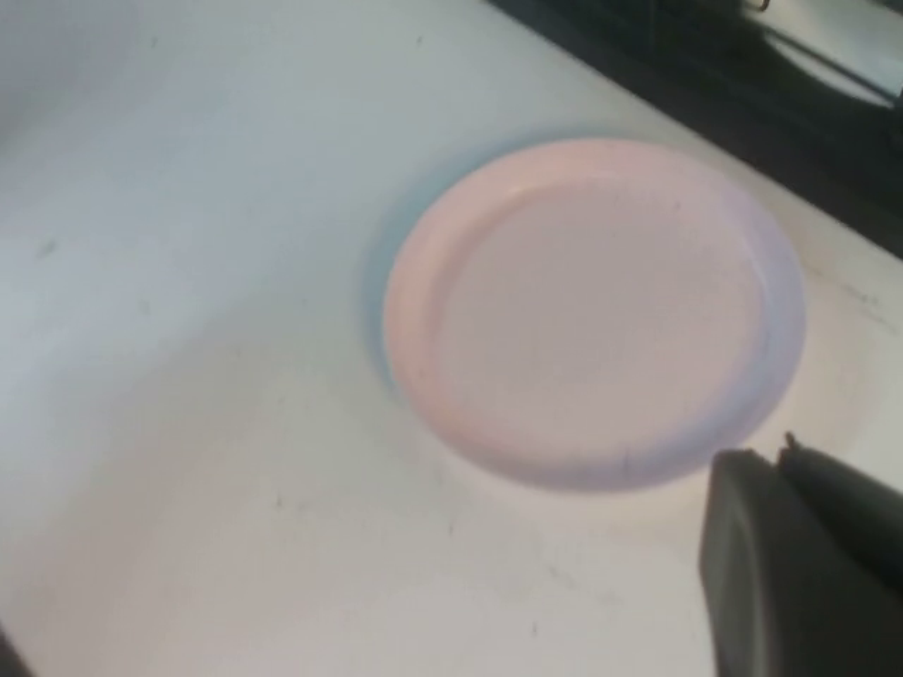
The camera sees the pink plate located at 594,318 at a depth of 40.0cm.
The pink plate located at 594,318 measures 18.9cm across.
